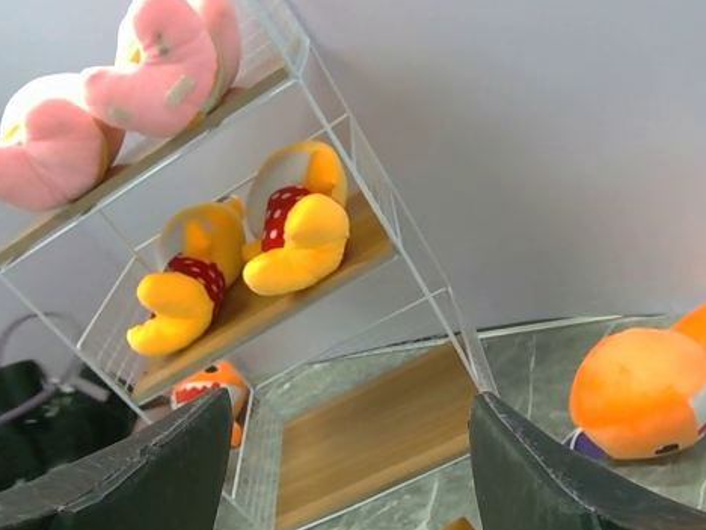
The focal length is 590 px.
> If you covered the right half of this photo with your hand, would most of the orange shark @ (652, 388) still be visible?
no
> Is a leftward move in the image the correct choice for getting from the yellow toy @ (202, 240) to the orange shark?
no
